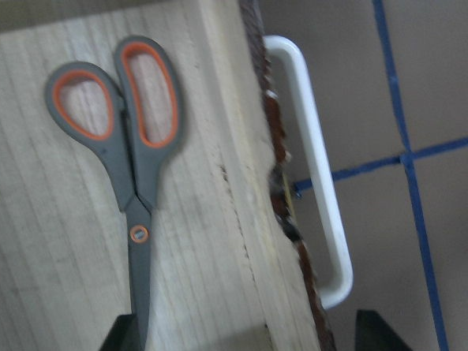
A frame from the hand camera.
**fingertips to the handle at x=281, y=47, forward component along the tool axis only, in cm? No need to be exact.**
6

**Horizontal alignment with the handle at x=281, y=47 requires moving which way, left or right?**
right

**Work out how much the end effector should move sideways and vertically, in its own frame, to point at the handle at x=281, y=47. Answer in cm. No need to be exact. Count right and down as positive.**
2, -13

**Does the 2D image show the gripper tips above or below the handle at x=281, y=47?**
below

